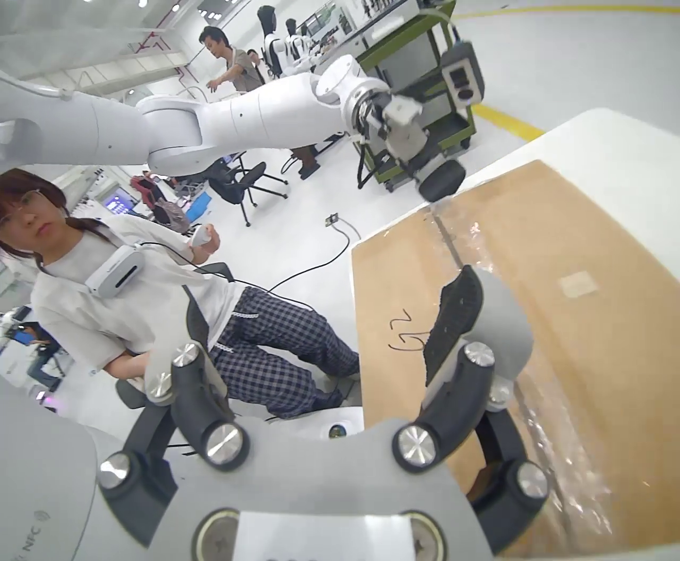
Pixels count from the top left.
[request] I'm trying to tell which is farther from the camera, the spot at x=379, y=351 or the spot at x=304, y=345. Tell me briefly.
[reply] My answer is the spot at x=304, y=345.
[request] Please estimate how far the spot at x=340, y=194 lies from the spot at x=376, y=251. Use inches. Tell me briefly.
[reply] Straight line: 75.1 inches.
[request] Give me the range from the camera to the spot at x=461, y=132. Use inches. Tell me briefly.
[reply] Maybe 53.1 inches.
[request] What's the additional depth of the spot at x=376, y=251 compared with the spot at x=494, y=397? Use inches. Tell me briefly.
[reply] 10.3 inches more distance.
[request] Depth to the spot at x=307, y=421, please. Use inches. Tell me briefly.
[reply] Roughly 27.9 inches from the viewpoint.
